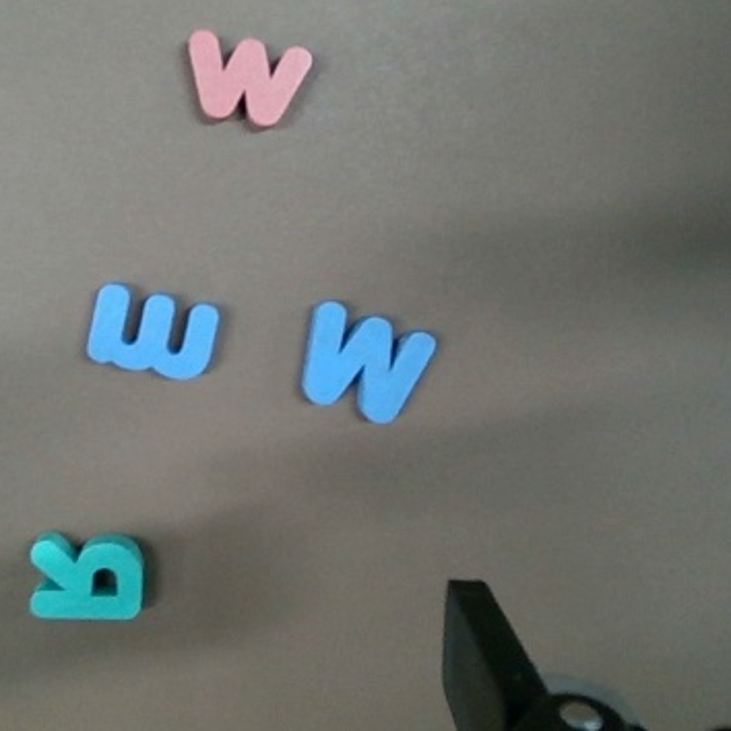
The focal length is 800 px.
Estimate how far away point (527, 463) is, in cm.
26.5
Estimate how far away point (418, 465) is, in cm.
26.1
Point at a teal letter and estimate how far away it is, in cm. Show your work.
Location: (91, 577)
Edge pixels: (42, 577), (145, 577)
Apparent size = 145 - 42 = 103 px
Actual size: about 3.4 cm
Depth = focal length * actual size / apparent size = 800 * 3.4 / 103 = 26.4 cm
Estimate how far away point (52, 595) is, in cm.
24.8
